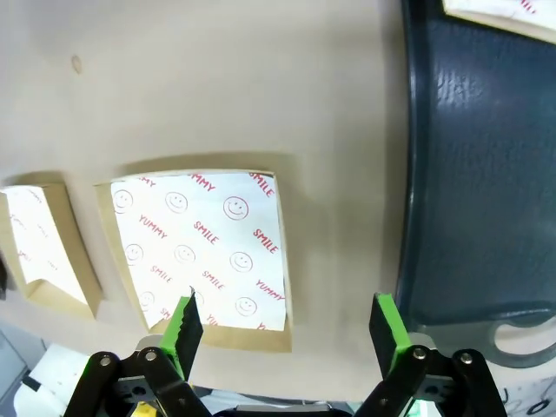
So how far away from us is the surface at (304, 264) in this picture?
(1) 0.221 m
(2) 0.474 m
1
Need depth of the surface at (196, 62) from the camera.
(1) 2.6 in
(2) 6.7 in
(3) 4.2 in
2
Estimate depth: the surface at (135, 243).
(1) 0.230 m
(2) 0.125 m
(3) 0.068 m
1
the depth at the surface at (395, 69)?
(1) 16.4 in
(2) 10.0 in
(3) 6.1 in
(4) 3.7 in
3
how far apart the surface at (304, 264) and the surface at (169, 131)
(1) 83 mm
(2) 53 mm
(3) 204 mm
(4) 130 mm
4
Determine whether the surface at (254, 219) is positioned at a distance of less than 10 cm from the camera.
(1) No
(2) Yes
1
